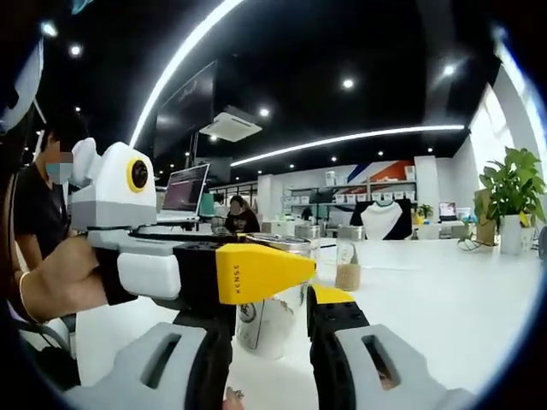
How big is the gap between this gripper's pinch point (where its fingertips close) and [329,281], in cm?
27.3

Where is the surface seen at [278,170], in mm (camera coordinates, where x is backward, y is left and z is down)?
(-5906, -230, -1142)

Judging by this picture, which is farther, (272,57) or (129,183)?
(272,57)

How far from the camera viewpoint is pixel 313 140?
4394 mm

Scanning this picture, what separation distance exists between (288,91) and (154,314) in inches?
128.76

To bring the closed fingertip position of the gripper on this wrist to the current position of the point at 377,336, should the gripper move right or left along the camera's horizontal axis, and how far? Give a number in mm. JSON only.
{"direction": "right", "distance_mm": 25}

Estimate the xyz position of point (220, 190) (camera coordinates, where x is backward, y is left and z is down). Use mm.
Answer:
(-6049, 1736, -480)

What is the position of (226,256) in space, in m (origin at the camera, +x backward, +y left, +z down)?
(-0.072, 0.019, 0.022)

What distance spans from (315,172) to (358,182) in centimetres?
144.2

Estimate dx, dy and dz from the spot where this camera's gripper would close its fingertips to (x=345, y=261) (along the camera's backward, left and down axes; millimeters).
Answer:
(-171, -125, 49)

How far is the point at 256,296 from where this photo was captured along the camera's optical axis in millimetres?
75

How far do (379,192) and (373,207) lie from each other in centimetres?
398.5

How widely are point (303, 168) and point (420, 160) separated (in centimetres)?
371.6

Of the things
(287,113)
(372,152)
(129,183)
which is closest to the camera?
(129,183)

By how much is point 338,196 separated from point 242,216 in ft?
12.337

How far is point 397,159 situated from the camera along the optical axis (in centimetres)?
417.5

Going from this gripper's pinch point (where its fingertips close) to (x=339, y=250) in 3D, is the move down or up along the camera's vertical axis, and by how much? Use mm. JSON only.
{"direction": "down", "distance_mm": 31}

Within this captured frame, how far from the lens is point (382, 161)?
447.2cm

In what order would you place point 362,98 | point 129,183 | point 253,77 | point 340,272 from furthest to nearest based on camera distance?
1. point 362,98
2. point 253,77
3. point 340,272
4. point 129,183

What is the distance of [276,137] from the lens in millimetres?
4359

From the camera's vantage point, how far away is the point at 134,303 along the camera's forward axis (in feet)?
0.604

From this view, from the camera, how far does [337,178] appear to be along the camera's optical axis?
537.3cm

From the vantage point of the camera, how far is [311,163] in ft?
18.428

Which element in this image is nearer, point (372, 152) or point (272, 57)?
point (272, 57)

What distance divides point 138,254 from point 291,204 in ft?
18.828

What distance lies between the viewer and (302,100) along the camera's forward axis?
2873mm

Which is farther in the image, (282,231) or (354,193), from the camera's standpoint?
(354,193)
